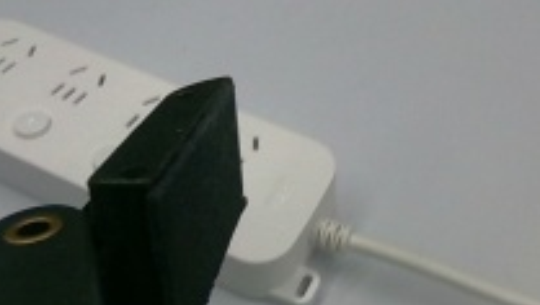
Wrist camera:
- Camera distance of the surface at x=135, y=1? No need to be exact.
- roughly 378 mm
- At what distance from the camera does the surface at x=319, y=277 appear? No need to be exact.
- roughly 238 mm
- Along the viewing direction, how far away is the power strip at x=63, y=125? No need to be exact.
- roughly 266 mm
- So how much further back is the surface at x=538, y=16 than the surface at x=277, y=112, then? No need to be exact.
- roughly 49 mm
